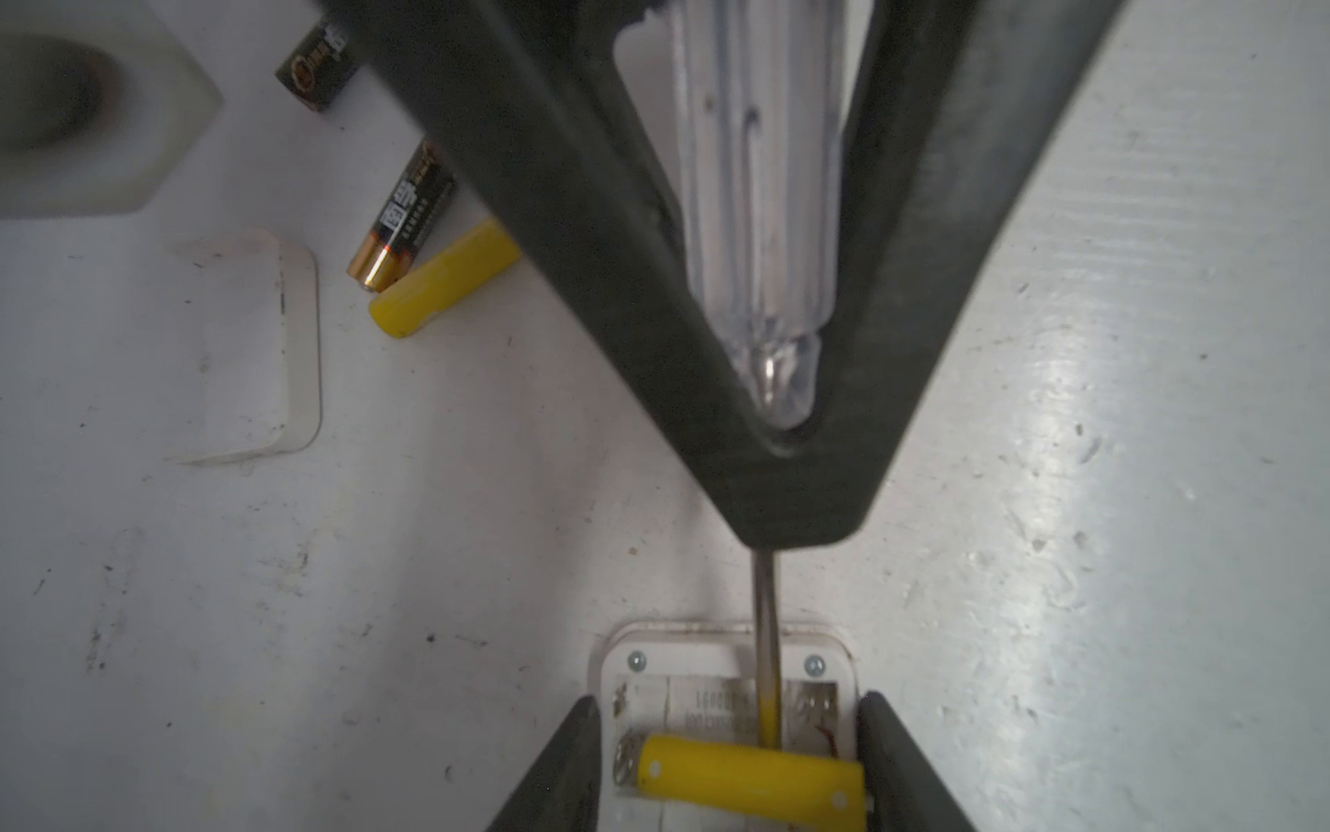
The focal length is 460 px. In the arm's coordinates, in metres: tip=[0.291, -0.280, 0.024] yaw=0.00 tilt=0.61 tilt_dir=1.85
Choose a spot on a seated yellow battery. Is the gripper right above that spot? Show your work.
Seated yellow battery: at (749, 782)
Going straight down, the gripper lands at: (711, 709)
Gap right in the picture ≈ 0.009 m
Gap up in the picture ≈ -0.007 m
Picture right, in the arm's axes = (cos(yaw), sin(yaw)) = (cos(0.00), sin(0.00)) = (1.000, 0.000)
Picture up, in the arm's axes = (-sin(yaw), cos(yaw)) = (0.000, 1.000)
Move = gap right * picture right + gap up * picture up = 0.009 * (1.000, 0.000) + (-0.007) * (0.000, 1.000) = (0.009, -0.007) m
Goal = tip + move = (0.291, -0.280) + (0.009, -0.007) = (0.300, -0.287) m
Distance to move = sqrt(0.009^2 + (-0.007)^2) = 0.011 m
Lined up (within 0.02 m)? 0.011 < 0.02, so yes
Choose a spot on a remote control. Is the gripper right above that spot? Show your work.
Remote control: at (726, 649)
Going straight down, the gripper lands at: (711, 709)
Gap right in the picture ≈ 0.003 m
Gap up in the picture ≈ 0.011 m
Picture right, in the arm's axes = (cos(yaw), sin(yaw)) = (cos(0.00), sin(0.00)) = (1.000, 0.000)
Picture up, in the arm's axes = (-sin(yaw), cos(yaw)) = (0.000, 1.000)
Move = gap right * picture right + gap up * picture up = 0.003 * (1.000, 0.000) + 0.011 * (0.000, 1.000) = (0.003, 0.011) m
Goal = tip + move = (0.291, -0.280) + (0.003, 0.011) = (0.294, -0.269) m
Distance to move = sqrt(0.003^2 + 0.011^2) = 0.011 m
Lined up (within 0.02 m)? 0.011 < 0.02, so yes
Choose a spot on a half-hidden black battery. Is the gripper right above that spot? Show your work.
Half-hidden black battery: at (321, 68)
Going straight down, the gripper lands at: (711, 709)
Gap right in the picture ≈ -0.108 m
Gap up in the picture ≈ 0.153 m
Picture right, in the arm's axes = (cos(yaw), sin(yaw)) = (cos(0.00), sin(0.00)) = (1.000, 0.000)
Picture up, in the arm's axes = (-sin(yaw), cos(yaw)) = (0.000, 1.000)
Move = gap right * picture right + gap up * picture up = -0.108 * (1.000, 0.000) + 0.153 * (0.000, 1.000) = (-0.108, 0.153) m
Goal = tip + move = (0.291, -0.280) + (-0.108, 0.153) = (0.183, -0.127) m
Distance to move = sqrt((-0.108)^2 + 0.153^2) = 0.187 m
Lined up (within 0.02 m)? 0.187 >= 0.02, so no
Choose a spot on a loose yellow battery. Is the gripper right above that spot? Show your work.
Loose yellow battery: at (442, 281)
Going straight down, the gripper lands at: (711, 709)
Gap right in the picture ≈ -0.067 m
Gap up in the picture ≈ 0.092 m
Picture right, in the arm's axes = (cos(yaw), sin(yaw)) = (cos(0.00), sin(0.00)) = (1.000, 0.000)
Picture up, in the arm's axes = (-sin(yaw), cos(yaw)) = (0.000, 1.000)
Move = gap right * picture right + gap up * picture up = -0.067 * (1.000, 0.000) + 0.092 * (0.000, 1.000) = (-0.067, 0.092) m
Goal = tip + move = (0.291, -0.280) + (-0.067, 0.092) = (0.224, -0.188) m
Distance to move = sqrt((-0.067)^2 + 0.092^2) = 0.114 m
Lined up (within 0.02 m)? 0.114 >= 0.02, so no
